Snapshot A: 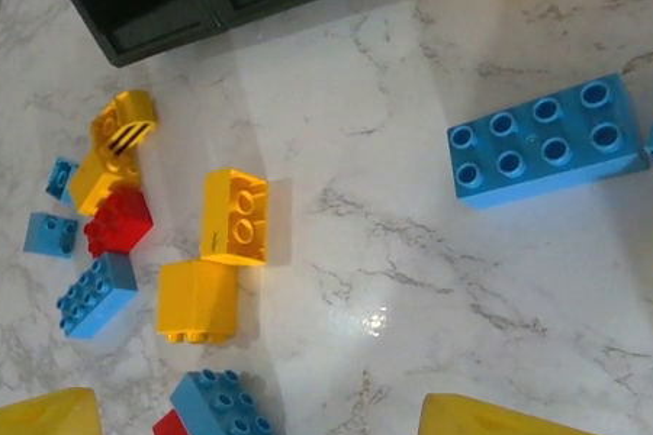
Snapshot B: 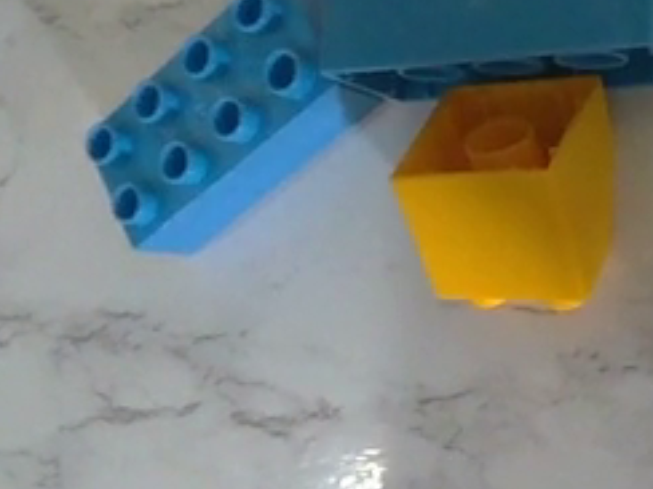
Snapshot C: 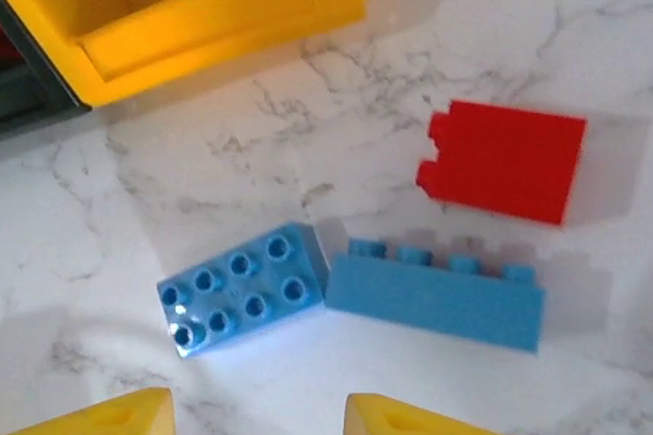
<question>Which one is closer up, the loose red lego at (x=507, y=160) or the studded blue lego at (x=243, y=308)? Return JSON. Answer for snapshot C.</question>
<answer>{"estimate": "loose red lego"}</answer>
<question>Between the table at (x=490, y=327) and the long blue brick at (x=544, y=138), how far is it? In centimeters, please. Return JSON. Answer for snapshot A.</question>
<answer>{"estimate_cm": 7.6}</answer>
